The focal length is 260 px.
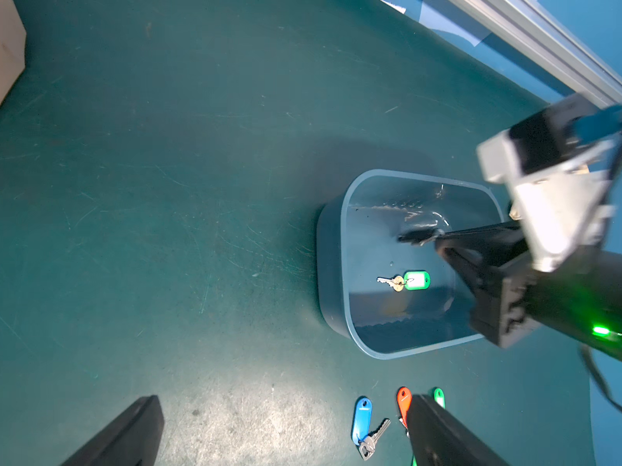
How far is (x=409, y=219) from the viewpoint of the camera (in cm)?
35.6

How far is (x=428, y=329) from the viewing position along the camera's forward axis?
32.1 centimetres

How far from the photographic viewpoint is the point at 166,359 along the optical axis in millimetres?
205

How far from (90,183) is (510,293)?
0.318 meters

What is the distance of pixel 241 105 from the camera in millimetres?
259

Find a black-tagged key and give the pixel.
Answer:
[416, 235]

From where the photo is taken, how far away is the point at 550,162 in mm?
163

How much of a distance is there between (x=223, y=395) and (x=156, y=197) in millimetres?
176

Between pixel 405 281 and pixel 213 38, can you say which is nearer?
pixel 213 38

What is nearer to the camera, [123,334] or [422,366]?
[123,334]

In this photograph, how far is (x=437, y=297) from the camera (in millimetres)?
371

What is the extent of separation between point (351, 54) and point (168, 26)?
0.206 meters

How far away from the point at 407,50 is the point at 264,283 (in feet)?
1.172

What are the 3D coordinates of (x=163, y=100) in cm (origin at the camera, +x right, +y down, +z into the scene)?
(-13.1, -10.9, 22.3)

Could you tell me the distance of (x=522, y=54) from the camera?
0.474 metres

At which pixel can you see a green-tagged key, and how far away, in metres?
(414, 280), 0.348 metres

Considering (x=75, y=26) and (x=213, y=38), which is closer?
(x=75, y=26)

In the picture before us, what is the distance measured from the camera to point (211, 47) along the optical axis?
0.249 metres

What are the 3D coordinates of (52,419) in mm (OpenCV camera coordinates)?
(-189, 128, 166)
